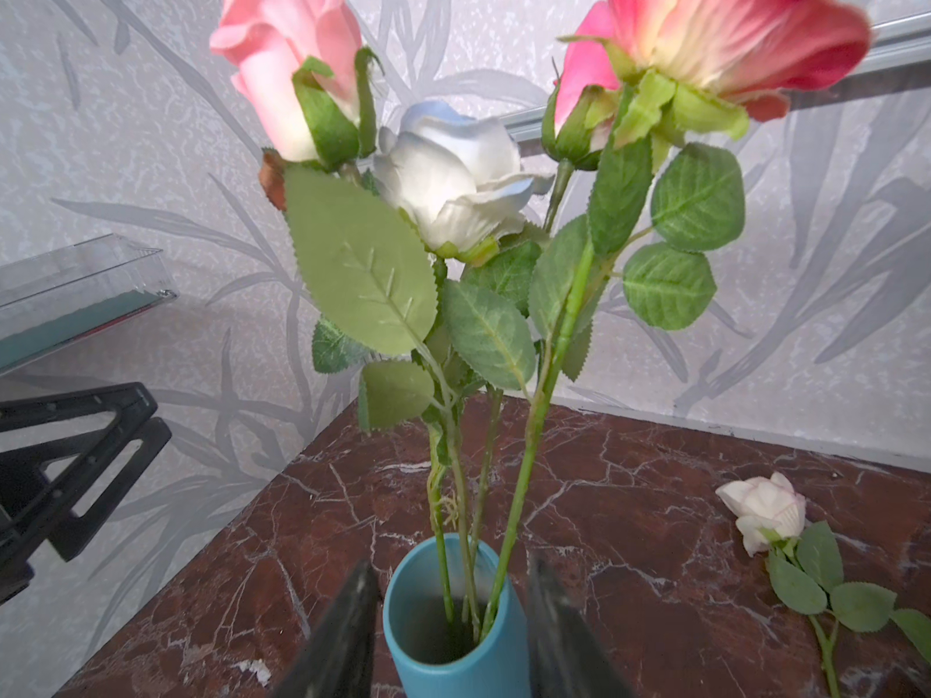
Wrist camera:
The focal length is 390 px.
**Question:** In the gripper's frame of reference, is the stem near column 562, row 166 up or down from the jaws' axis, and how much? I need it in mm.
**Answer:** up by 78 millimetres

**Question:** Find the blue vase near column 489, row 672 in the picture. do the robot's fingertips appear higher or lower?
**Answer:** higher

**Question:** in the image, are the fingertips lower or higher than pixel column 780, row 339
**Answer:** lower

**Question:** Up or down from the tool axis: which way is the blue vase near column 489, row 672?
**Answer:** down

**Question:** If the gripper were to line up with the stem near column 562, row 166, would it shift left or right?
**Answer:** right

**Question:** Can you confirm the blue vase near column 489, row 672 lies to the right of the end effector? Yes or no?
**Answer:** yes

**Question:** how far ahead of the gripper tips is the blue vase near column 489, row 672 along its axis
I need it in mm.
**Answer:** 41 millimetres

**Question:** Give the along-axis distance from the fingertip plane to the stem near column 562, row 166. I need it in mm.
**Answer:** 137 millimetres

